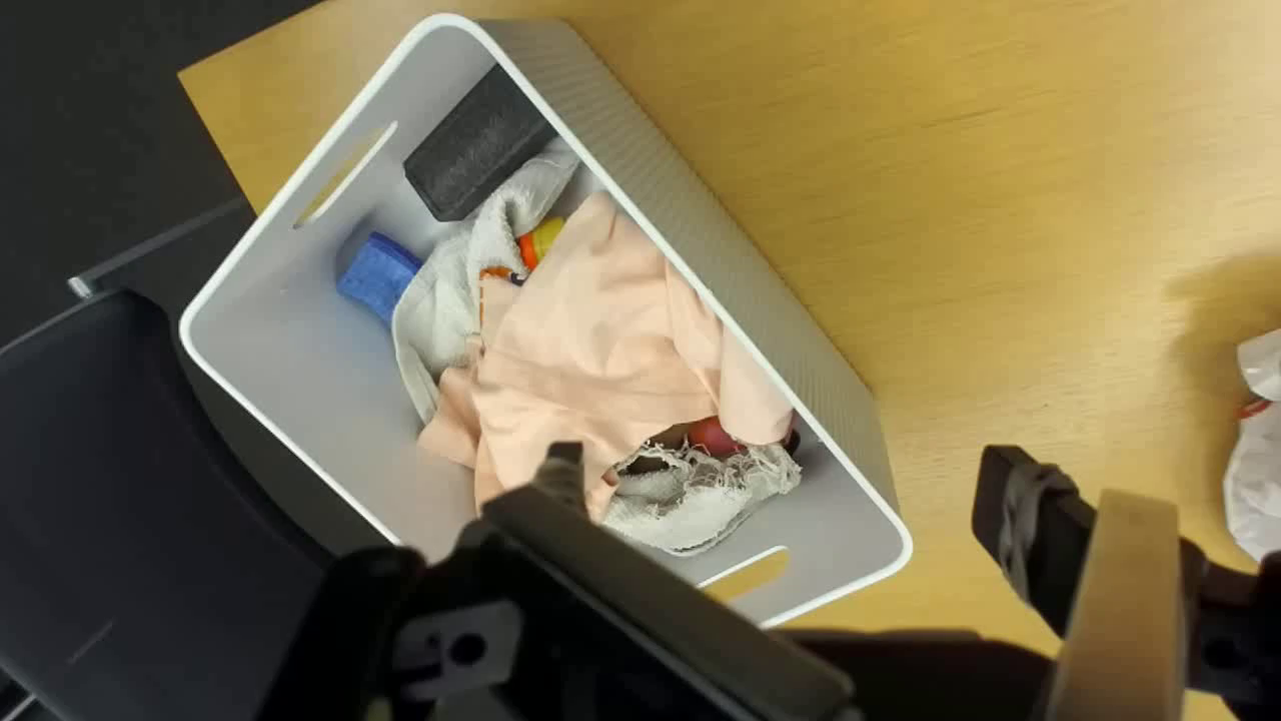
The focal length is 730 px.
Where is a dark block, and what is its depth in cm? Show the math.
Position in the image: (479, 144)
Edge pixels: (446, 116), (503, 182)
Apparent size = sqrt((503 - 446)^2 + (182 - 116)^2) = 87 px
True size: about 5.6 cm
Distance from the camera = focal length * true size / apparent size = 730 * 5.6 / 87 = 47.0 cm
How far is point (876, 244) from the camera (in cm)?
50.2
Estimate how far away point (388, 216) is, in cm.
54.1
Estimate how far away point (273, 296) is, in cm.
50.4
